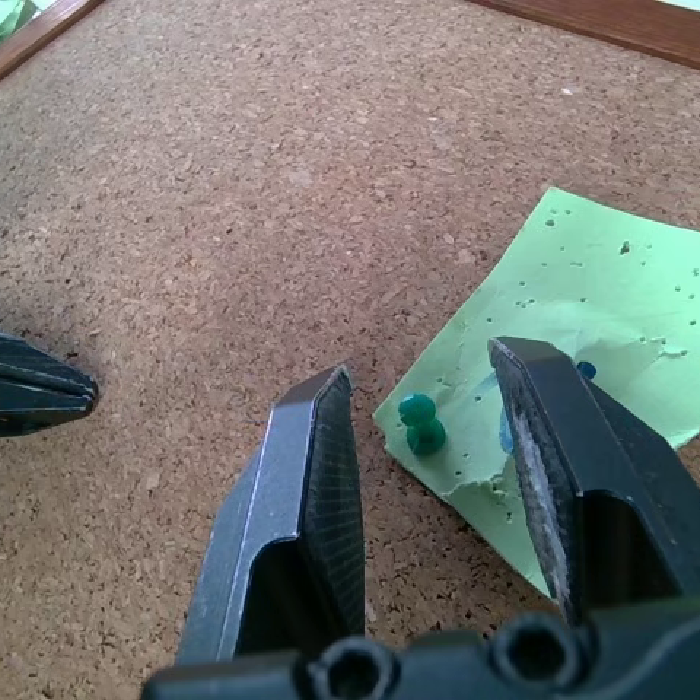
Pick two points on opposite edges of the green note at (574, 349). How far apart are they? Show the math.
Real size ≈ 5.2 cm
Edges: (484, 280), (690, 440)
Size in the image = √((690 - 484)² + (440 - 280)²) = 261 px
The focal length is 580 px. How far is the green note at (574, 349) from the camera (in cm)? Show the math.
Depth = focal length × real size / size in the image = 580 × 5.2 / 261 = 11.6 cm
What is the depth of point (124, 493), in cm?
12.5
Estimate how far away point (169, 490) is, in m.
0.123
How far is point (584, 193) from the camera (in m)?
0.137
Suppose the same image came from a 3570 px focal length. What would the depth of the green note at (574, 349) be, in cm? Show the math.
Depth = focal length × real size / size in the image = 3570 × 5.2 / 261 = 71.1 cm
